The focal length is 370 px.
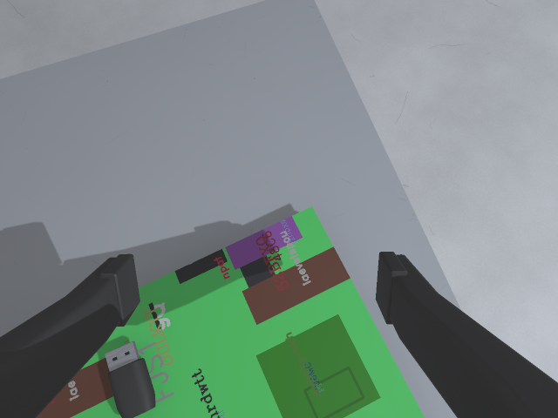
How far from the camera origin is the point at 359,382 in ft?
0.59

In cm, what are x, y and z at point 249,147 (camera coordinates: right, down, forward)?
(-1.8, -3.8, 23.0)

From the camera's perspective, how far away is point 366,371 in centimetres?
18.0

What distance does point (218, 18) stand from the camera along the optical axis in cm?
26.0

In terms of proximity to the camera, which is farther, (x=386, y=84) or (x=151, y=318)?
(x=386, y=84)

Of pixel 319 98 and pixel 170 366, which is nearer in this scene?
pixel 170 366

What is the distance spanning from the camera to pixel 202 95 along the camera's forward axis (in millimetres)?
242

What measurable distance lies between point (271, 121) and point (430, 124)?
9.9 cm

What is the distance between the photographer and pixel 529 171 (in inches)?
8.67

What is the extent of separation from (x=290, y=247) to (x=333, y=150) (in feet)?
0.23

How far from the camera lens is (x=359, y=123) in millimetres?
233

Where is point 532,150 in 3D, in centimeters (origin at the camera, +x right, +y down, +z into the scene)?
(15.2, -3.5, 22.4)

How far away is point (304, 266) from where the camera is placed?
196mm

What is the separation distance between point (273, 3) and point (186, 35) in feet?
0.21

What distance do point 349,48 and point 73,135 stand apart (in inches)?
7.39

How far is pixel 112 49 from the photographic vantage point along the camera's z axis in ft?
0.84

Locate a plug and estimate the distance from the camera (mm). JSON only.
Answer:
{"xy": [130, 381], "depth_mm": 173}
